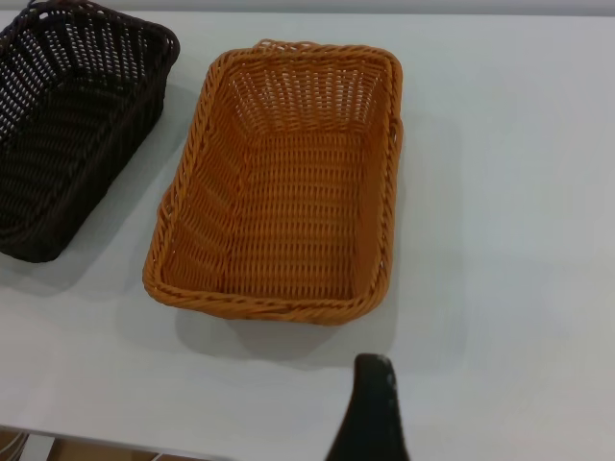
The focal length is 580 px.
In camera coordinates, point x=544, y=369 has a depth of 47 cm.
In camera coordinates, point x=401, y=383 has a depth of 11 cm.
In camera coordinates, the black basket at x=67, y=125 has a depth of 65 cm.
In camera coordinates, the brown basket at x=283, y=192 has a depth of 57 cm.
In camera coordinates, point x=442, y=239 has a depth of 54 cm.
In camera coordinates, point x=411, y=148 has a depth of 60 cm.
